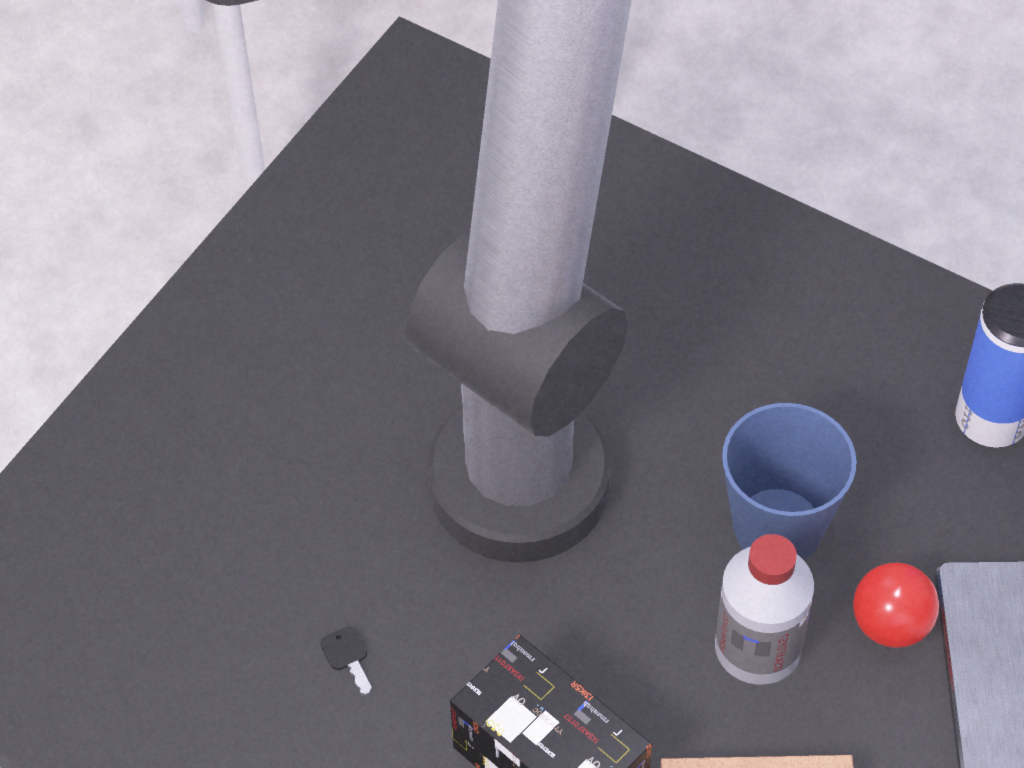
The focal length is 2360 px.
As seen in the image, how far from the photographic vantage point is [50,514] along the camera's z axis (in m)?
1.67

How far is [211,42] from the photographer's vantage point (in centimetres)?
302.5

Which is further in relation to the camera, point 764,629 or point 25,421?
point 25,421

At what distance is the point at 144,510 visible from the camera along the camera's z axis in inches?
65.77

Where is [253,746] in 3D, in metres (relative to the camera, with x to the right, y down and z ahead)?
(-0.171, 0.240, 1.567)

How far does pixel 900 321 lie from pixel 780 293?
0.09 meters

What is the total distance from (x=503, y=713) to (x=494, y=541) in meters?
0.16

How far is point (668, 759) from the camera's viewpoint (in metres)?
1.53

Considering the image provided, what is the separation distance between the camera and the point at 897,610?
156.1 cm

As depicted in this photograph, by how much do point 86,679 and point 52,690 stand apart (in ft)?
0.08

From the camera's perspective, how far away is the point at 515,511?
5.335 feet

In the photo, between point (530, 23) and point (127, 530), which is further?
point (127, 530)

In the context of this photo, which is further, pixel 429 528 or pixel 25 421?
pixel 25 421

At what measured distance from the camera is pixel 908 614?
156.1cm

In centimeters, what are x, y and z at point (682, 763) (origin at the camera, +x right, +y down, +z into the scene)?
(11.0, 24.5, 152.7)

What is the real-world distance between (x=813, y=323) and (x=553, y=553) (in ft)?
0.92

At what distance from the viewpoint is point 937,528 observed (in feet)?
5.43
